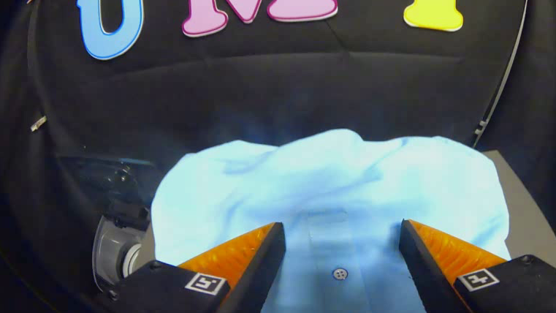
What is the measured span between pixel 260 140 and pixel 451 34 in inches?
23.11

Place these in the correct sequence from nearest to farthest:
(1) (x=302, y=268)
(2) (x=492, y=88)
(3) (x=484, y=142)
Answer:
(1) (x=302, y=268) → (2) (x=492, y=88) → (3) (x=484, y=142)

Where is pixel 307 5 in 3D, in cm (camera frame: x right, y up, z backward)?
(3.9, 35.2, -39.8)

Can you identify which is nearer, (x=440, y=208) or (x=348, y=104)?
(x=440, y=208)

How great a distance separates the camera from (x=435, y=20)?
36.1 cm

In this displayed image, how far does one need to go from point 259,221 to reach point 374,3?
19.70 inches

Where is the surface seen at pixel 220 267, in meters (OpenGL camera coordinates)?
(-0.032, -0.062, -0.103)

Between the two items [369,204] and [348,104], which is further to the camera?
[348,104]

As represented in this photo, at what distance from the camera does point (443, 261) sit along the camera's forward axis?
0.08 metres

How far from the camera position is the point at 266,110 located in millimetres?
593

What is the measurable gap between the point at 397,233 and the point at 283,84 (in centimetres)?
47.9

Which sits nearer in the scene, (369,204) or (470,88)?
(369,204)

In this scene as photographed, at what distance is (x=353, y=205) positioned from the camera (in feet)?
0.52

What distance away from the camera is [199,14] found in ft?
1.41

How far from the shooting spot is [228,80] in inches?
21.34

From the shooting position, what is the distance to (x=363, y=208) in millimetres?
156

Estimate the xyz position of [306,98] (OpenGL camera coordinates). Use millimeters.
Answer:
(66, 160, -559)

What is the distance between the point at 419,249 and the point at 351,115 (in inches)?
20.82

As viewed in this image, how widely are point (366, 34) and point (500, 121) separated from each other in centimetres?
54.0

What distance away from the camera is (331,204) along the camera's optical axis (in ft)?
0.54

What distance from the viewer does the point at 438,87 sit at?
48.7 centimetres

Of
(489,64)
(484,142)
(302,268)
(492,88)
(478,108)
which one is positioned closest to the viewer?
(302,268)

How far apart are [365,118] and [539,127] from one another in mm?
527
